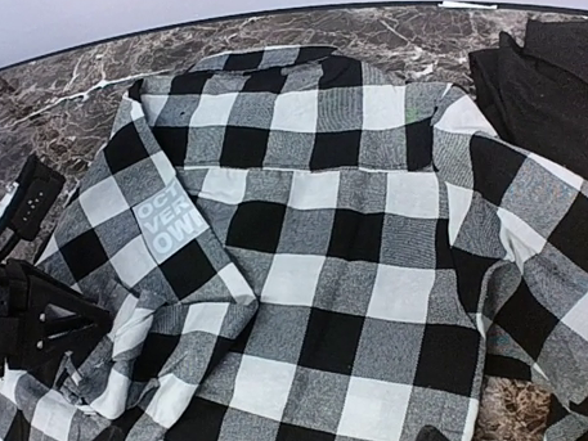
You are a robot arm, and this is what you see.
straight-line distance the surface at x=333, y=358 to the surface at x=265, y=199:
13.2 cm
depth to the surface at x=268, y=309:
30.6 cm
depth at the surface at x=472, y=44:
37.8 cm
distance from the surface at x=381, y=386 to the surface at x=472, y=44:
31.9 cm
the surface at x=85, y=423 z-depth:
28.6 cm
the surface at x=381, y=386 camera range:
26.0 cm
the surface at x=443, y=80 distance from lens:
36.7 cm
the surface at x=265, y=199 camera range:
34.1 cm
